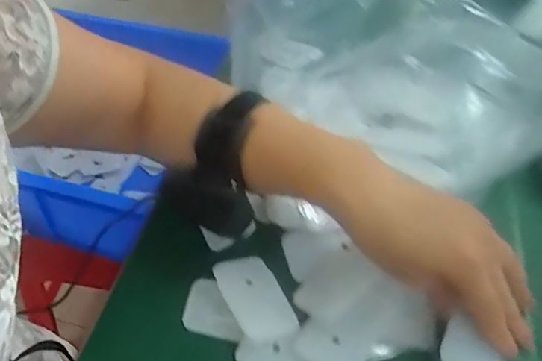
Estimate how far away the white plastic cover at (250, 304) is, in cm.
35.0
